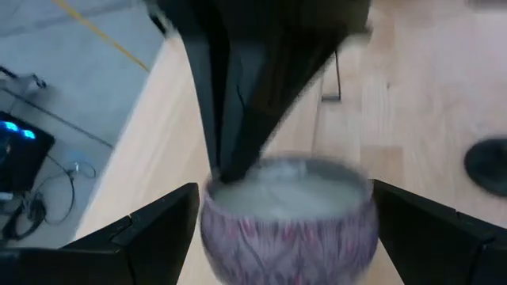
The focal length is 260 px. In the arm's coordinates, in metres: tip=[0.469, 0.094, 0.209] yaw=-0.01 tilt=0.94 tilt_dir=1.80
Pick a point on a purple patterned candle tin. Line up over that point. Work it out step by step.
Purple patterned candle tin: pixel (289, 222)
Where the gripper would land: (279, 189)
Offset right in the image: about 0.007 m
Offset up in the image: about -0.020 m
Image right, in the arm's axes = (cos(yaw), sin(yaw)) = (cos(-0.01), sin(-0.01)) = (1.000, -0.010)
Image up, in the arm's axes = (-sin(yaw), cos(yaw)) = (0.010, 1.000)
Move = offset right * image right + offset up * image up = 0.007 * (1.000, -0.010) + (-0.020) * (0.010, 1.000) = (0.007, -0.020) m
New position = tip + move = (0.469, 0.094) + (0.007, -0.020) = (0.476, 0.074) m
Length of the move = sqrt(0.007^2 + (-0.020)^2) = 0.021 m
Lined up already (within 0.02 m)? 0.021 >= 0.02, so no
